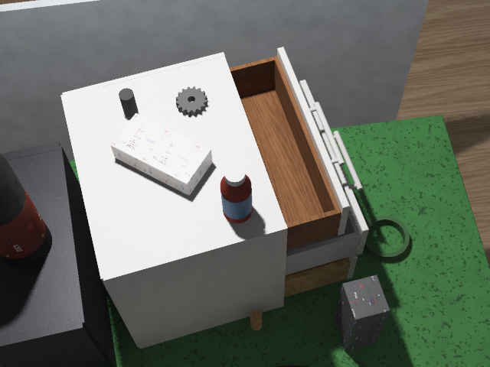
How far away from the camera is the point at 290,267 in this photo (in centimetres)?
135.0

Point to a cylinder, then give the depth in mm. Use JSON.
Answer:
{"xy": [256, 319], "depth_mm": 1405}

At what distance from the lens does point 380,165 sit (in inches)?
64.10

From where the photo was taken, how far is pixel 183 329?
4.668ft

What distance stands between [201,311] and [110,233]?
0.948 feet

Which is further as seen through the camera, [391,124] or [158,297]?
[391,124]

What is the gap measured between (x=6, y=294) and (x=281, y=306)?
541 millimetres

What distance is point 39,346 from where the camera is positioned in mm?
1191

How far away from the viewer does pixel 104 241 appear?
45.56 inches

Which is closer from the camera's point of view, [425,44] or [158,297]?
[158,297]

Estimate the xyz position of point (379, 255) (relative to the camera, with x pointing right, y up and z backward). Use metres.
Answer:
(0.273, -0.147, -1.500)

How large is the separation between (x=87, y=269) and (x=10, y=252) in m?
0.189

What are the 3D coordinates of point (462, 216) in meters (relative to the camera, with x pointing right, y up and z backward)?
(0.461, -0.070, -1.562)

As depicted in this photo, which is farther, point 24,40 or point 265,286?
point 24,40

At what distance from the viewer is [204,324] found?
1433mm

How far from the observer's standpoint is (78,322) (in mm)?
1166

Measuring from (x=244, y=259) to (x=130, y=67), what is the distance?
2.487 feet

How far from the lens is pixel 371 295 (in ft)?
4.207
